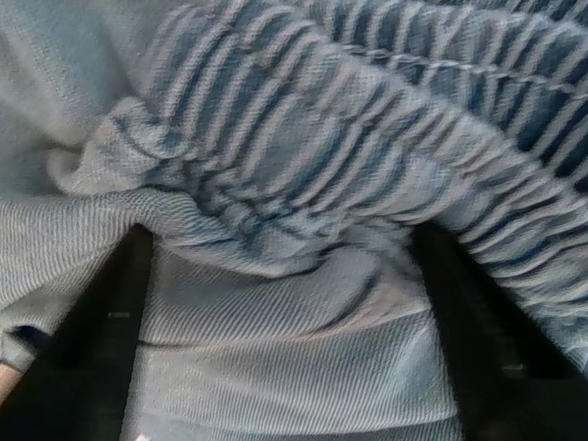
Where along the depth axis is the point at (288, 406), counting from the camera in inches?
4.4 inches
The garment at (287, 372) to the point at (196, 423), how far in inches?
1.4 inches
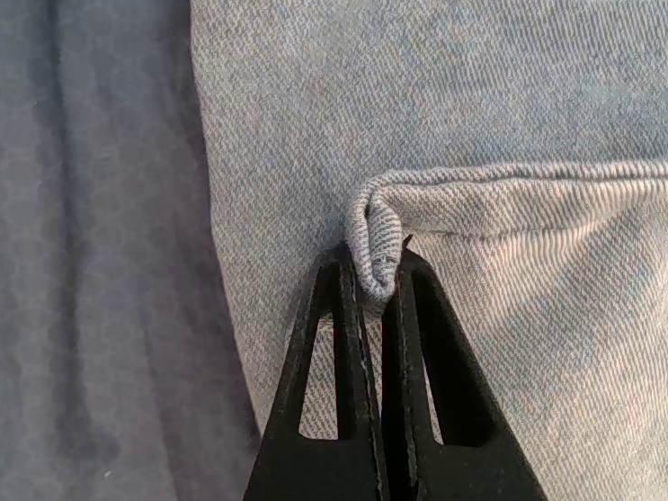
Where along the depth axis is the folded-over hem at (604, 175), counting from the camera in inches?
5.7 inches
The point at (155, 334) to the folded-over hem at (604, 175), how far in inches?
4.9 inches
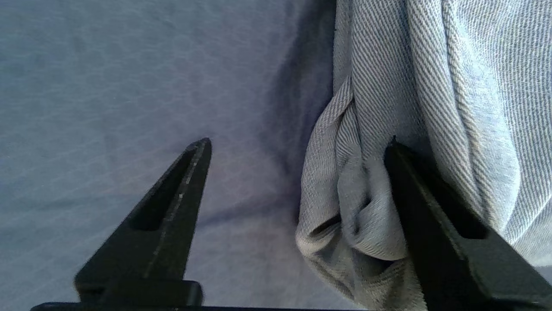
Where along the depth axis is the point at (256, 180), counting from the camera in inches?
5.7 inches
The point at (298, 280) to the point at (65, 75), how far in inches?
6.0 inches
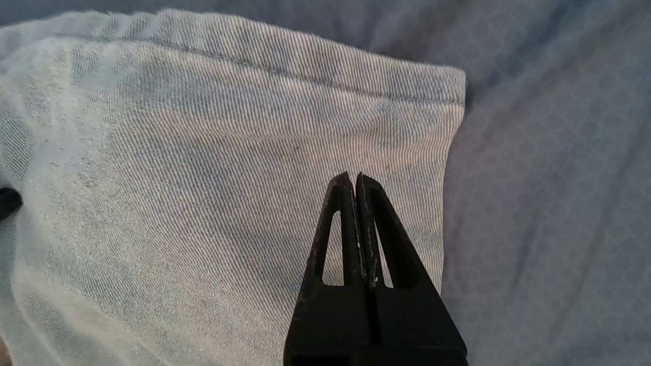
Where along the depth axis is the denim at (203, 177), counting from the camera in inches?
4.7 inches
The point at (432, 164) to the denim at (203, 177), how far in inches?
3.6 inches
